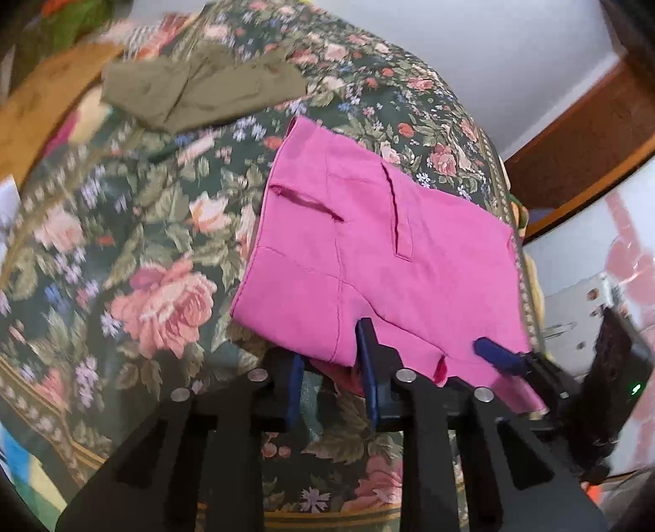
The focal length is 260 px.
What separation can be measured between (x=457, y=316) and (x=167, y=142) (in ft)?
1.223

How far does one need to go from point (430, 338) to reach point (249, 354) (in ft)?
0.376

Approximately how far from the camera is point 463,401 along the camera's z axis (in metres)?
0.067

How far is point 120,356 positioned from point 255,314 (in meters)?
0.083

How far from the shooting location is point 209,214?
0.159 metres

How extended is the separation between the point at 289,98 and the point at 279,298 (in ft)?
0.910

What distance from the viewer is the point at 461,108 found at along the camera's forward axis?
1.504 feet

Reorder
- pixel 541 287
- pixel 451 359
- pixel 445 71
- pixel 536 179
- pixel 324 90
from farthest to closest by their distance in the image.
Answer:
pixel 536 179, pixel 445 71, pixel 541 287, pixel 324 90, pixel 451 359

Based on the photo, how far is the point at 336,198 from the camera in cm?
15.9

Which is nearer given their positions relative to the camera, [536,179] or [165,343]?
[165,343]

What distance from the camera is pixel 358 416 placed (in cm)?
11.2

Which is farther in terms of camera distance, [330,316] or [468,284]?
[468,284]

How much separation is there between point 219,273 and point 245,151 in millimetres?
116

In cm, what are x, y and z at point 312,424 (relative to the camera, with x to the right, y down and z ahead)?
(-0.7, 7.4, 10.5)

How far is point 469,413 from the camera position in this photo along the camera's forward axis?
62 millimetres

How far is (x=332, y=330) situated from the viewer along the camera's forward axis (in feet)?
0.346

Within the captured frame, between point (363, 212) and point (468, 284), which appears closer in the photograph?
point (363, 212)

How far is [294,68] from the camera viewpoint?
30.1cm

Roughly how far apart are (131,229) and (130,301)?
12.1 cm

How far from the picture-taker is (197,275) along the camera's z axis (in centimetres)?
13.3

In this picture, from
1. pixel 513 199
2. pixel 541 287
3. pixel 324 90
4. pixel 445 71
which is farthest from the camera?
pixel 445 71

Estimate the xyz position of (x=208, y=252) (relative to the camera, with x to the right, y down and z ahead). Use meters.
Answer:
(-0.071, -0.008, 0.143)

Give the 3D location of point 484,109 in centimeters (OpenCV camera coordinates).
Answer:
(119.8, -118.8, 142.9)
